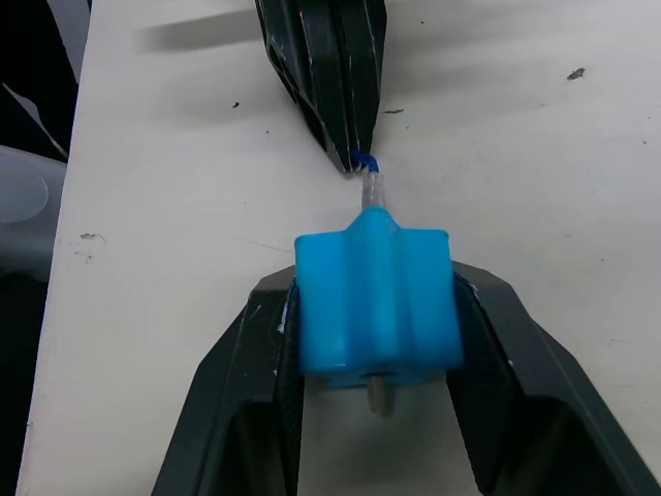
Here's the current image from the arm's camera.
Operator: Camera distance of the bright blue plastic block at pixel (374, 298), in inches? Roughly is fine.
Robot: 3 inches
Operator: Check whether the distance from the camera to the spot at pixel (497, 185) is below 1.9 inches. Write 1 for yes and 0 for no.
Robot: 0
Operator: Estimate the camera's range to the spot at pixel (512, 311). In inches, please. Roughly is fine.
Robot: 3 inches
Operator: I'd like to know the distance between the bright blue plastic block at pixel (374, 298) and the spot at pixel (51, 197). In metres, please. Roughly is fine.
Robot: 0.30 metres
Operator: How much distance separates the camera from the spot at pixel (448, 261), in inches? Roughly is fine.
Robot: 3 inches
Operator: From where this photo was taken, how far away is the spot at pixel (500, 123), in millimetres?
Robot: 124 millimetres
